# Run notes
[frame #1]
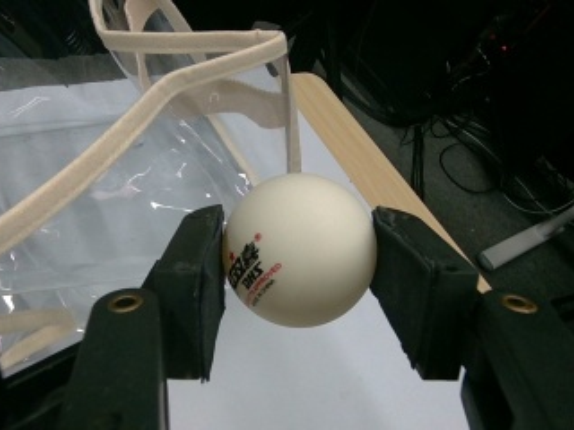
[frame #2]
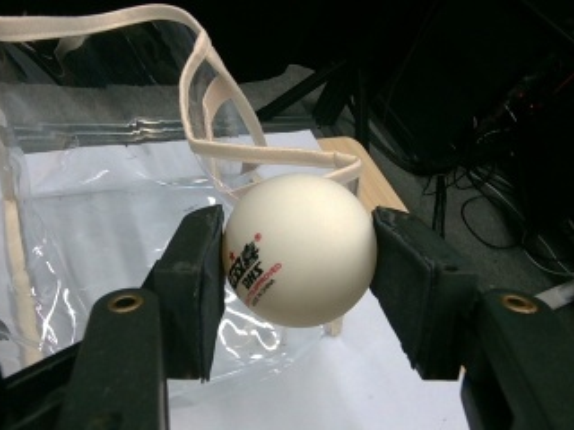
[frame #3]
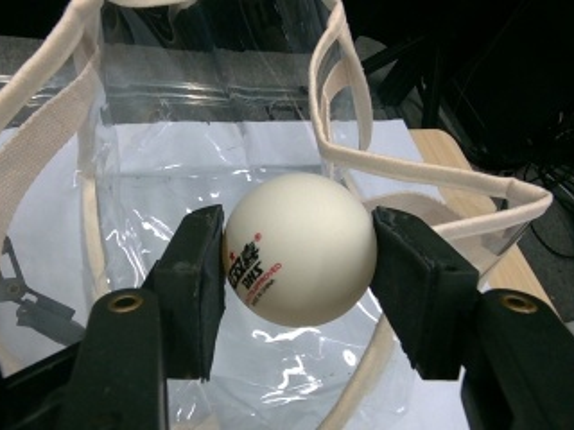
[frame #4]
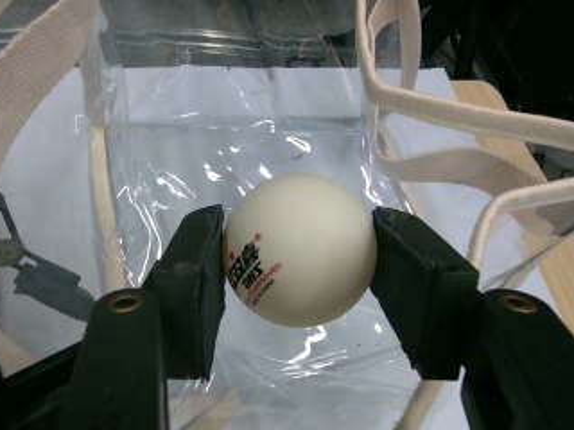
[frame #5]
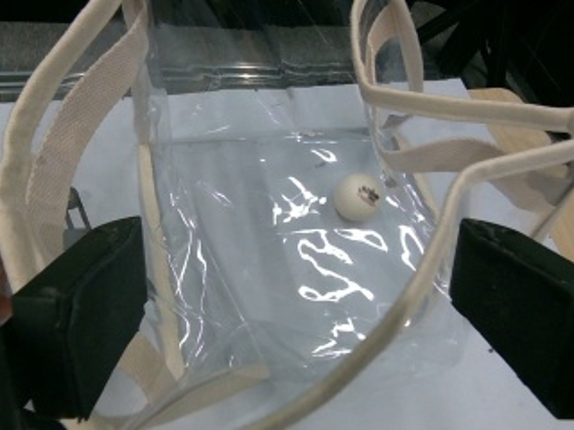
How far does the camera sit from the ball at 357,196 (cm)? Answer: Approximately 35.4 cm.
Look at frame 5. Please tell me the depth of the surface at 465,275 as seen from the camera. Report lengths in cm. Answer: Approximately 9.1 cm.
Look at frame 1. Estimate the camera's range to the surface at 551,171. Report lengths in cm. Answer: Approximately 168.2 cm.
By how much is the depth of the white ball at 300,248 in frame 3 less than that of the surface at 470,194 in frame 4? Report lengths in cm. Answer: 28.7 cm.
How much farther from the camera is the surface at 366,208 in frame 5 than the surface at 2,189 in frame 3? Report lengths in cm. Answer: 20.6 cm.
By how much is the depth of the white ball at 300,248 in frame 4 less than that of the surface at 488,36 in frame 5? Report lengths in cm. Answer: 121.8 cm.
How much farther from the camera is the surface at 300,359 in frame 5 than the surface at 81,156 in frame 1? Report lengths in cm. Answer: 14.9 cm.
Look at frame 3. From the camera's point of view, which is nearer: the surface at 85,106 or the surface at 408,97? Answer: The surface at 85,106.
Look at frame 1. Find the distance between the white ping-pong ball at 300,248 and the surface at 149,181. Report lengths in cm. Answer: Approximately 30.2 cm.
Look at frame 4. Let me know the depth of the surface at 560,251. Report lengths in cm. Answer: Approximately 40.8 cm.
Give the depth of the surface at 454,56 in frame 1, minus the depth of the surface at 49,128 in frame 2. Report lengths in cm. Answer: 124.6 cm.
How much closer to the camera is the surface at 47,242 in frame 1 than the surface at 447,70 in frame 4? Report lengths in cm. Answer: 113.1 cm.
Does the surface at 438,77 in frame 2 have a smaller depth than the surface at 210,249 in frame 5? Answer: No.
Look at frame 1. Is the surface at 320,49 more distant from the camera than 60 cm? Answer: Yes.
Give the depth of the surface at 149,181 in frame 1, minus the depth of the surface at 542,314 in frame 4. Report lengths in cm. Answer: 28.7 cm.
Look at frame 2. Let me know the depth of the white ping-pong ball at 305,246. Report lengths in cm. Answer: Approximately 8.3 cm.
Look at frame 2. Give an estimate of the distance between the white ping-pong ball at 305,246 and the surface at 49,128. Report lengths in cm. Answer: Approximately 26.0 cm.
